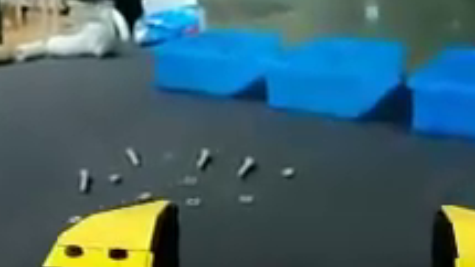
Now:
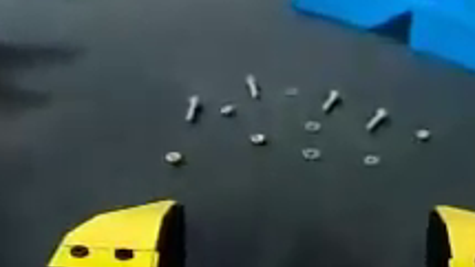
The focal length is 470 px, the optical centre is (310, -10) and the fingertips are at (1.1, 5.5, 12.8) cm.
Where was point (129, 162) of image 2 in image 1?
[36, 231]
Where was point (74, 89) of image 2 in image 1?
out of view
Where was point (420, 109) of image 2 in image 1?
[283, 154]
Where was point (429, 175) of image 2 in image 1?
[301, 204]
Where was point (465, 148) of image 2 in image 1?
[327, 178]
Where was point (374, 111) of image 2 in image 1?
[242, 161]
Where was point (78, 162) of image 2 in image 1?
out of view
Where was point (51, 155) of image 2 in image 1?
out of view
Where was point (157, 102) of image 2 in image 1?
[52, 178]
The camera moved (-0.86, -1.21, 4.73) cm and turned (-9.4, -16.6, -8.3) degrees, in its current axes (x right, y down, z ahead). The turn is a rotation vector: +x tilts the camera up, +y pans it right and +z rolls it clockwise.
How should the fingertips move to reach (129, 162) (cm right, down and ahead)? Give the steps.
In image 1: (36, 231)
Lens distortion: too large to triangulate
Depth ~ 24.5 cm
Right of the camera ~ -10.5 cm
Down from the camera ~ 10.0 cm
Offset = (right, down, depth) - fingertips = (-10.5, 10.0, 24.5) - (1.1, 5.5, 12.8) = (-11.6, 4.5, 11.7) cm
If I closed now, would that point be between the fingertips? no
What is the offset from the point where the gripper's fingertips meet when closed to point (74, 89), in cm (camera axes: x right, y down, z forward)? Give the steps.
In image 1: out of view, so can't triangulate
Depth ~ 31.5 cm
Right of the camera ~ -17.8 cm
Down from the camera ~ 7.5 cm
Offset = (right, down, depth) - fingertips = (-17.8, 7.5, 31.5) - (1.1, 5.5, 12.8) = (-18.9, 2.0, 18.7) cm
If I closed now, would that point be between the fingertips? no
